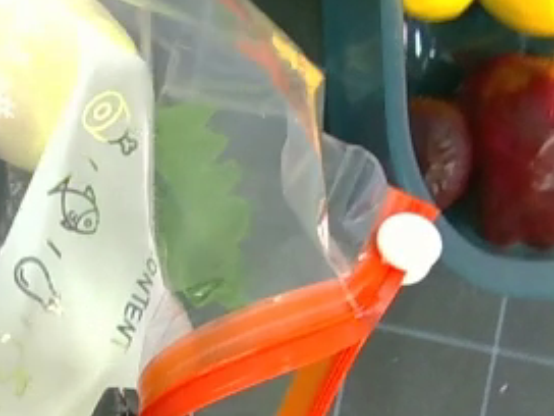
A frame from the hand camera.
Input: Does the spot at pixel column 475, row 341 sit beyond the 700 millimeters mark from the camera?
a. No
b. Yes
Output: a.
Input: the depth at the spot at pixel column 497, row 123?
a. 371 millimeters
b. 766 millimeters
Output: a.
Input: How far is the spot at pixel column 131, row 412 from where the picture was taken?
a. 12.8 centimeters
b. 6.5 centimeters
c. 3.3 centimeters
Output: a.
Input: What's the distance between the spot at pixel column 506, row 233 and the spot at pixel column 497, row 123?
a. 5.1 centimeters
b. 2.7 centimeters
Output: a.
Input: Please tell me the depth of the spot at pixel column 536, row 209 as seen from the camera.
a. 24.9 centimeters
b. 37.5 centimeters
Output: b.
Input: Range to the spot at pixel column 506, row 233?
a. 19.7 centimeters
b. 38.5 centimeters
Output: b.
